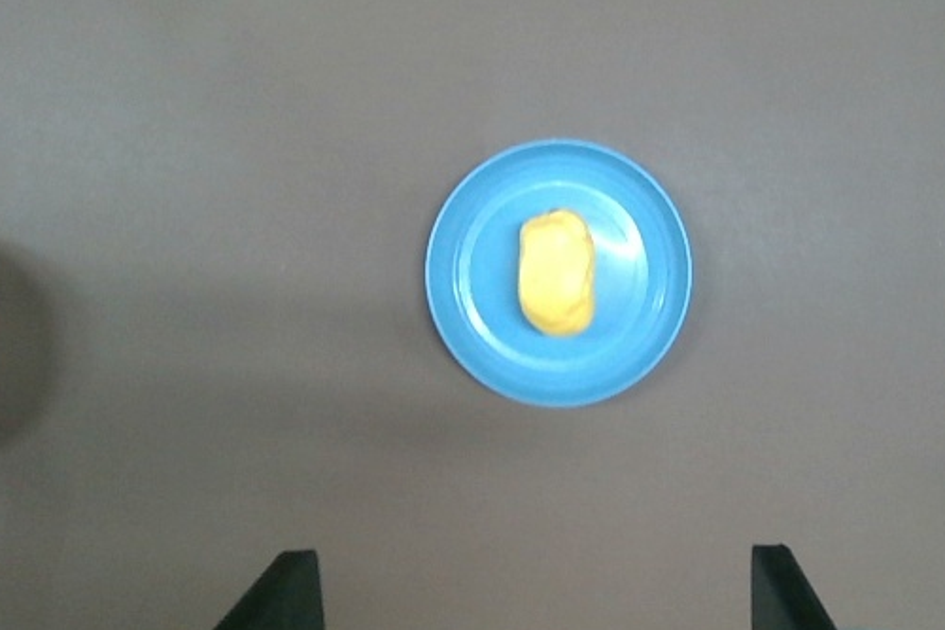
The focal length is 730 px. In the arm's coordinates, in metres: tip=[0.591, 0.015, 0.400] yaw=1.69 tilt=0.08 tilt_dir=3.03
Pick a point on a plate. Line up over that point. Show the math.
Plate: pixel (645, 263)
Going straight down, the gripper lands at: (556, 352)
Gap right in the image: about 0.068 m
Gap up in the image: about 0.067 m
Image right, in the arm's axes = (cos(yaw), sin(yaw)) = (cos(1.69), sin(1.69)) = (-0.119, 0.993)
Image up, in the arm's axes = (-sin(yaw), cos(yaw)) = (-0.993, -0.119)
Move = gap right * image right + gap up * image up = 0.068 * (-0.119, 0.993) + 0.067 * (-0.993, -0.119) = (-0.075, 0.060) m
Target = tip + move = (0.591, 0.015) + (-0.075, 0.060) = (0.516, 0.075) m
Length of the move = sqrt((-0.075)^2 + 0.060^2) = 0.096 m
Lined up before moving (within 0.02 m)? 0.096 >= 0.02, so no
